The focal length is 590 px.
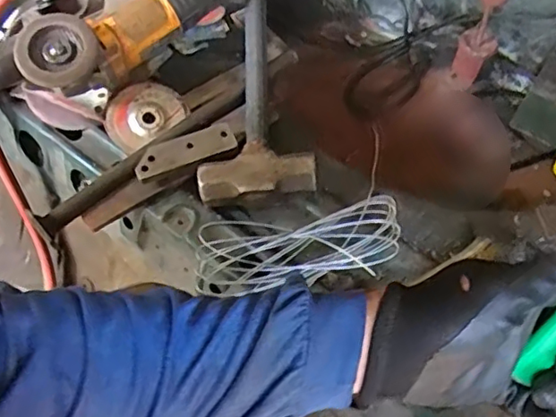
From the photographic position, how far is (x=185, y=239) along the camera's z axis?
650 millimetres

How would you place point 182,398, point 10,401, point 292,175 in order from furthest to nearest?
point 292,175, point 182,398, point 10,401

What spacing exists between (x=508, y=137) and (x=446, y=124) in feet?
0.298

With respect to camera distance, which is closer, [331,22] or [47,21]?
[47,21]

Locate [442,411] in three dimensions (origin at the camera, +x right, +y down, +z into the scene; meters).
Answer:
(0.148, 0.182, 0.521)

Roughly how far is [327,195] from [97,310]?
38.9cm

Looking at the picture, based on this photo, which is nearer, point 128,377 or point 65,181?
point 128,377

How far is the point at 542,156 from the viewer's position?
2.798 feet

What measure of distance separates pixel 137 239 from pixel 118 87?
0.612 ft

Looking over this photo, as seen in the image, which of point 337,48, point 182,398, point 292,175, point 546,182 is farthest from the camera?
point 337,48

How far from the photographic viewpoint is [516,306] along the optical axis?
0.319m

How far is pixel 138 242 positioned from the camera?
2.317 feet

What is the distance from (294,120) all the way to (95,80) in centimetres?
32.8

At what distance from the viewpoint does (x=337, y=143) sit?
917mm

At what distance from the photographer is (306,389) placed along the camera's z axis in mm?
328

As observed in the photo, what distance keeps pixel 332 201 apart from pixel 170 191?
0.184 m

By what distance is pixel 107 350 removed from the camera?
1.007 feet

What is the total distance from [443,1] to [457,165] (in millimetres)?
322

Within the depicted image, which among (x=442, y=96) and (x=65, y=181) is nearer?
(x=65, y=181)

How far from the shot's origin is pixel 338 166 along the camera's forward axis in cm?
67.9

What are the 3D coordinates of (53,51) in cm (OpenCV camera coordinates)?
(-24.2, -16.9, 65.0)

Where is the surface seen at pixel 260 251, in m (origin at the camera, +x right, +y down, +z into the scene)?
(-0.019, 0.045, 0.619)

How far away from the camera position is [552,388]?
0.353m
